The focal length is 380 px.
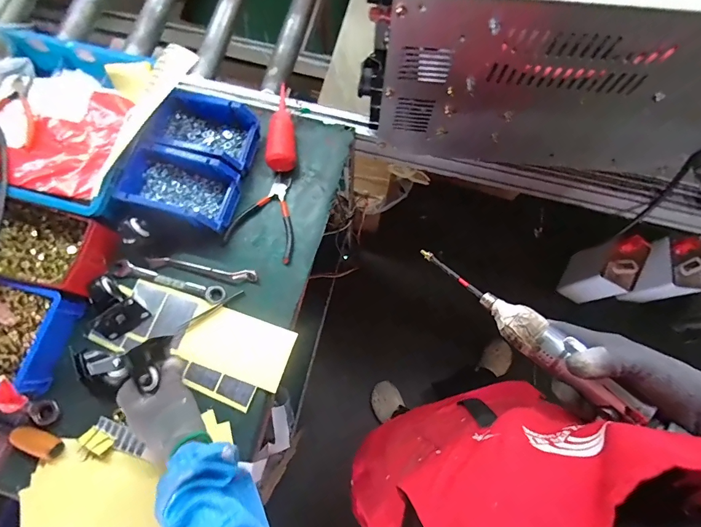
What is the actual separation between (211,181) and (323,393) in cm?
81.2

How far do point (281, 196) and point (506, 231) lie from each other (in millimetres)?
1017

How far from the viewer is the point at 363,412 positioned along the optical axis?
1246mm

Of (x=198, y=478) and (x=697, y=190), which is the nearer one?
(x=198, y=478)

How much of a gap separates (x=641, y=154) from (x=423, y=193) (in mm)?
833

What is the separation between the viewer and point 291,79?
1121 millimetres

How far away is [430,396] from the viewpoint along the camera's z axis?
4.078ft

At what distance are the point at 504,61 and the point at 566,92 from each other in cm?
11.2

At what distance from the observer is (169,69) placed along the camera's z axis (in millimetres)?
599

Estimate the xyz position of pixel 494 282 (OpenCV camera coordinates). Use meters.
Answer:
(0.581, 0.078, 1.531)

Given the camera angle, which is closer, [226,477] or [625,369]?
[625,369]

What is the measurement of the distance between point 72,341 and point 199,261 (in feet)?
0.725

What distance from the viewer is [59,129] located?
0.612 meters

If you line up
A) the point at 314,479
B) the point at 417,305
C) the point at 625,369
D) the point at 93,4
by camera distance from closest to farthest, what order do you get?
the point at 625,369 < the point at 93,4 < the point at 314,479 < the point at 417,305

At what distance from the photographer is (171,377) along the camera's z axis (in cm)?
49.2

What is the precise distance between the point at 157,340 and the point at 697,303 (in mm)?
1681

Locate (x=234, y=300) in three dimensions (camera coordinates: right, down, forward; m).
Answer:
(-0.183, 0.059, 0.598)

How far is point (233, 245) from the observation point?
61.7cm

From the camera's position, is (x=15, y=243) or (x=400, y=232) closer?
(x=15, y=243)

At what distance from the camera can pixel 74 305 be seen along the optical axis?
1.852 feet

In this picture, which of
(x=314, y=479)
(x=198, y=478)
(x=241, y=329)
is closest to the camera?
(x=198, y=478)

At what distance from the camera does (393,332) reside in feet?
4.231

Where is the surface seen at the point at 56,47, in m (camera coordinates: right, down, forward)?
(-0.506, -0.370, 0.650)
